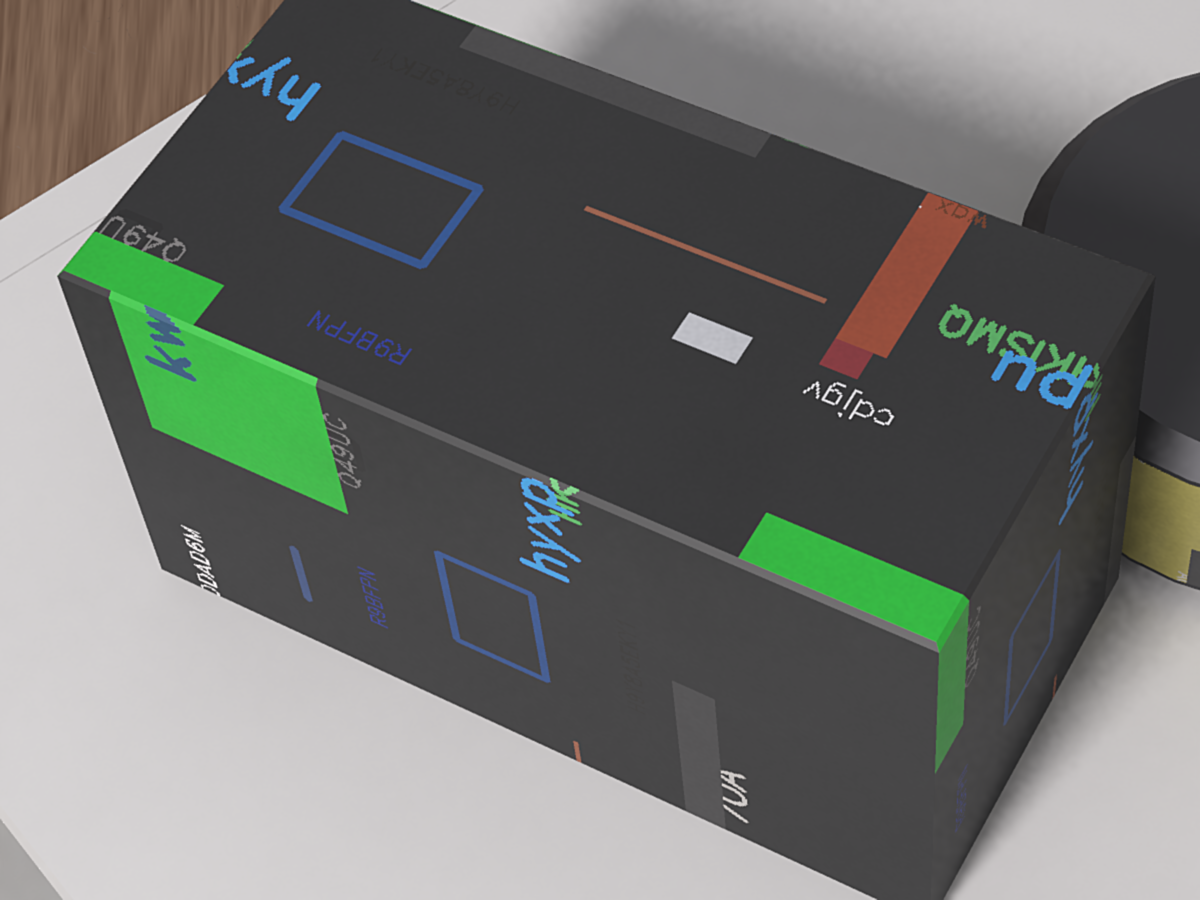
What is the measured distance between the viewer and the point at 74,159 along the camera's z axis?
3.828ft

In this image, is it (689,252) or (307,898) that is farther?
(307,898)

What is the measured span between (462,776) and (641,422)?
8.2 centimetres

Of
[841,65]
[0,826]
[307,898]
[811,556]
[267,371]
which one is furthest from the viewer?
[0,826]

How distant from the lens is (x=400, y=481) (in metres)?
0.402

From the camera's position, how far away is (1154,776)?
435 millimetres

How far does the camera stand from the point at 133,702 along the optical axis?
455 millimetres

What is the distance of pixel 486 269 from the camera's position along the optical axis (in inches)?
15.83

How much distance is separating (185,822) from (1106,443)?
147 mm

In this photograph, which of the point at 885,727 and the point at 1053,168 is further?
the point at 1053,168

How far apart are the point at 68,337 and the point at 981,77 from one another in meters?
0.162

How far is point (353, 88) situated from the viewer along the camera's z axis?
1.388 feet

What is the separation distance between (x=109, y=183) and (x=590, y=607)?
15.7 cm

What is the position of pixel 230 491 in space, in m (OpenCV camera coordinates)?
(-0.054, 0.006, 0.433)

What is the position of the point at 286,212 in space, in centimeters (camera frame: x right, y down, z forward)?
(-4.3, -3.3, 41.1)

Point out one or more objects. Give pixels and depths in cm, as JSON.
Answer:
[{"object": "box", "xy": [623, 425], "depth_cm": 38.5}]

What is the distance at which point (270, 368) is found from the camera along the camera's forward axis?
1.301 ft

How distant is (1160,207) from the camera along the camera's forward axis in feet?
1.480
